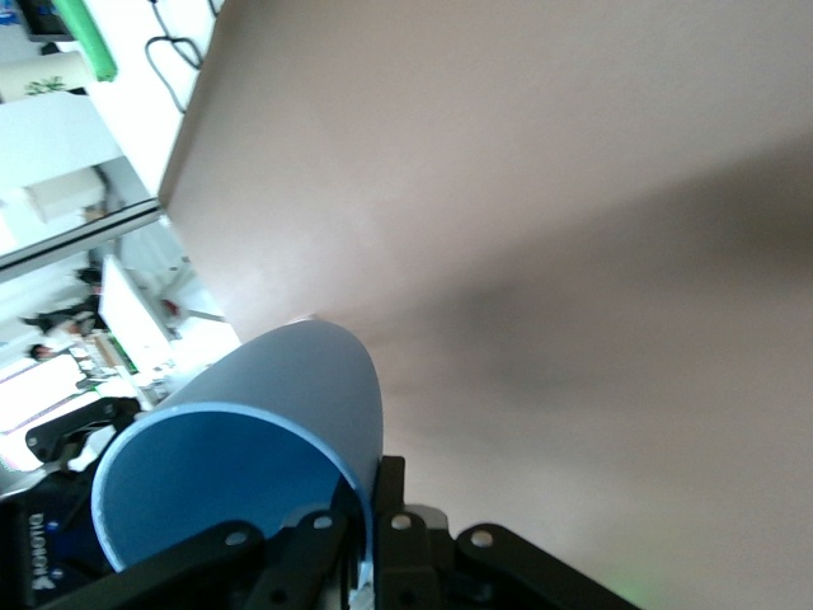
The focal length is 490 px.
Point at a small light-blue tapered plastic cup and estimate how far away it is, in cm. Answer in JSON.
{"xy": [255, 444], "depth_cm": 20.6}
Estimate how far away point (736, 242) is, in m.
0.309
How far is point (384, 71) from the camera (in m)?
0.448
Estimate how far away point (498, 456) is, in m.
0.641
